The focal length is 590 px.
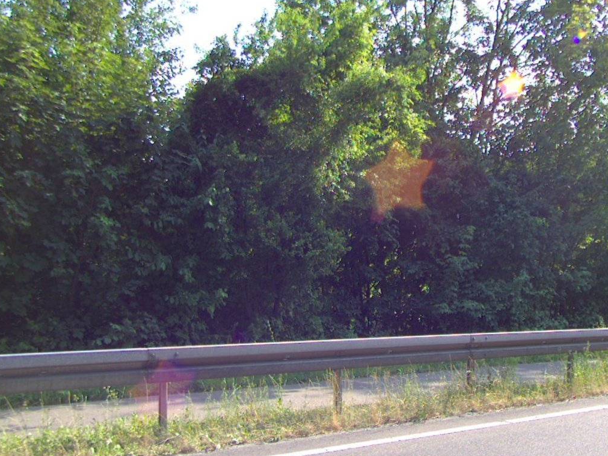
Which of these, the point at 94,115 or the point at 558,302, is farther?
the point at 558,302

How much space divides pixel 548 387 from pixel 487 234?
6.29 m

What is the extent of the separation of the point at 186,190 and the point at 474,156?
266 inches

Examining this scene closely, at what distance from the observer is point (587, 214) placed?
1392 cm

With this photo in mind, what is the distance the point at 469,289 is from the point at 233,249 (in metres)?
6.39

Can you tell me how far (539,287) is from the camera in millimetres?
13242

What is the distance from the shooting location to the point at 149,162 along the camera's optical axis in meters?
9.95

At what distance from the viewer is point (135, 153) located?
8835 millimetres

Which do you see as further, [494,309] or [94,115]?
[494,309]

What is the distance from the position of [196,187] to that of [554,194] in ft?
29.7

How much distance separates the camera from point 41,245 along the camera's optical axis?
9738 mm

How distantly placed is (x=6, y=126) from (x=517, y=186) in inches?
421

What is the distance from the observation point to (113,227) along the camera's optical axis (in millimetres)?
8208

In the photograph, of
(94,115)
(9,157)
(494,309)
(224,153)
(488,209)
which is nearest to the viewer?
(9,157)

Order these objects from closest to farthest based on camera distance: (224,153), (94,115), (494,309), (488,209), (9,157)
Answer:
(9,157)
(94,115)
(224,153)
(494,309)
(488,209)

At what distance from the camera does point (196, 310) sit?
957 centimetres

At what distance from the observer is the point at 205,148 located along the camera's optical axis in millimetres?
9808

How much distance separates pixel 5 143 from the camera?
7780 mm

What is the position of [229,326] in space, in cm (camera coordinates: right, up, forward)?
(-132, -168, 1041)

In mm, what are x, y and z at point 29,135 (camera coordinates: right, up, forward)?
(-3598, 1159, 7878)

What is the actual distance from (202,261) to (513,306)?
7638 millimetres

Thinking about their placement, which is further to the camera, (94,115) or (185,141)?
(185,141)

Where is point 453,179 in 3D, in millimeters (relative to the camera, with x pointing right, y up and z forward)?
(3440, 1053, 13678)
